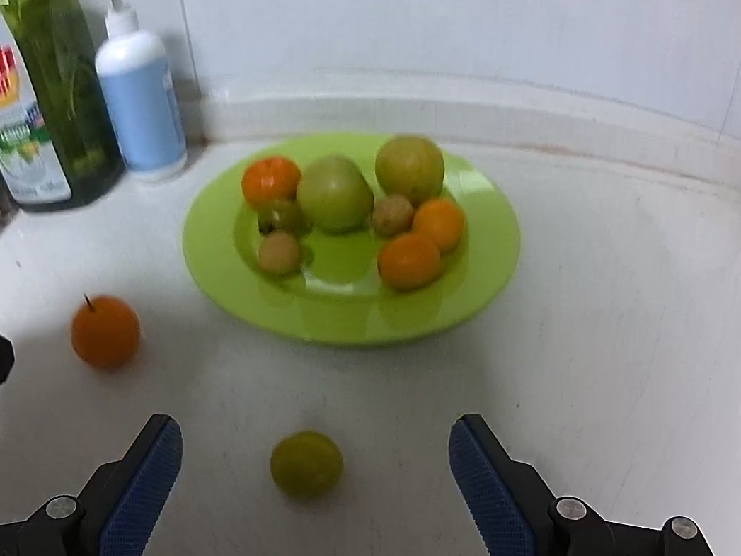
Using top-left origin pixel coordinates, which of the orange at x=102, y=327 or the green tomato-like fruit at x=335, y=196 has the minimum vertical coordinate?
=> the green tomato-like fruit
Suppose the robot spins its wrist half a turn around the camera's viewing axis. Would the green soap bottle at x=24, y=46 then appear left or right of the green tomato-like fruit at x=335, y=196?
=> right
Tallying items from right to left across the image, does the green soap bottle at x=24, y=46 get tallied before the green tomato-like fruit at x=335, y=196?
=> no
